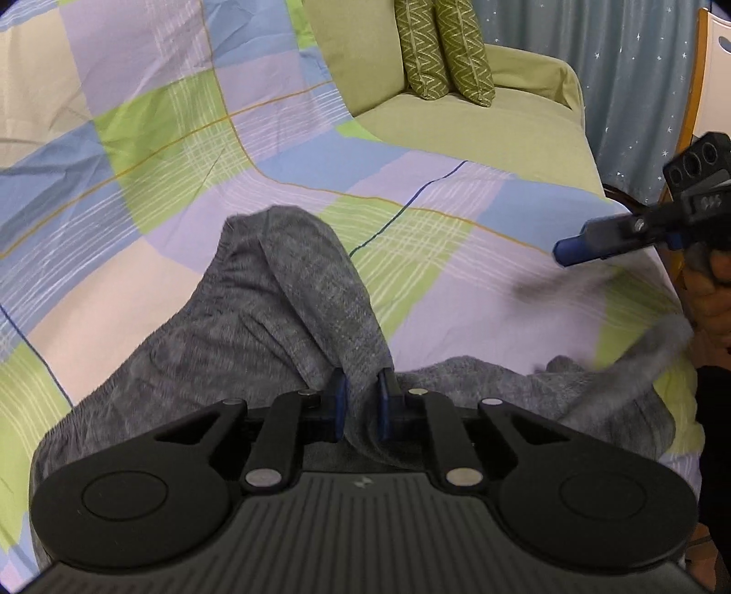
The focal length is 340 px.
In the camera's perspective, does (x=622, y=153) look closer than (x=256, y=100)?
No

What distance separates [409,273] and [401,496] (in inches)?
8.31

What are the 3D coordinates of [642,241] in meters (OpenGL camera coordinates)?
(0.166, 0.036, -0.156)

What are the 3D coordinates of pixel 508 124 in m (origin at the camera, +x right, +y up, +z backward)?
(0.317, 0.393, -0.650)

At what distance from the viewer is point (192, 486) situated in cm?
5.3

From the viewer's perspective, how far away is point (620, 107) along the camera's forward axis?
0.902 metres

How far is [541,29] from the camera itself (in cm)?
86.7

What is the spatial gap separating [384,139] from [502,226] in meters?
0.346

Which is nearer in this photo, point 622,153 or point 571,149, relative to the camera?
point 571,149

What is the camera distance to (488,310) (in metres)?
0.230

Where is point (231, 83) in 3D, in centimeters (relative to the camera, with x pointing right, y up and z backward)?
(-16.4, 26.2, -33.1)

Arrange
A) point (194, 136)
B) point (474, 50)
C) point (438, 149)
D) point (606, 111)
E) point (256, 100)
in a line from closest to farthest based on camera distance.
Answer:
point (194, 136) < point (256, 100) < point (438, 149) < point (474, 50) < point (606, 111)

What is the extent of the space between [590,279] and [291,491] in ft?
0.923

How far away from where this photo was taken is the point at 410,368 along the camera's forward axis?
0.659ft

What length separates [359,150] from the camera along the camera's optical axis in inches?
16.69

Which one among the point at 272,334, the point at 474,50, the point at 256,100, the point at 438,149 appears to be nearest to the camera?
the point at 272,334

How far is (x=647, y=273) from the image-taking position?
247 millimetres

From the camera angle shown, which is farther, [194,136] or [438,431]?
[194,136]

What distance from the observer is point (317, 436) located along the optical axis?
0.093 m

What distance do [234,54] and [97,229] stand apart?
0.851 ft

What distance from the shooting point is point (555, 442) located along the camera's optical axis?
0.070 meters

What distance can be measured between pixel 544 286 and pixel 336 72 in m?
0.521

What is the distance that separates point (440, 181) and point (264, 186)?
198 mm
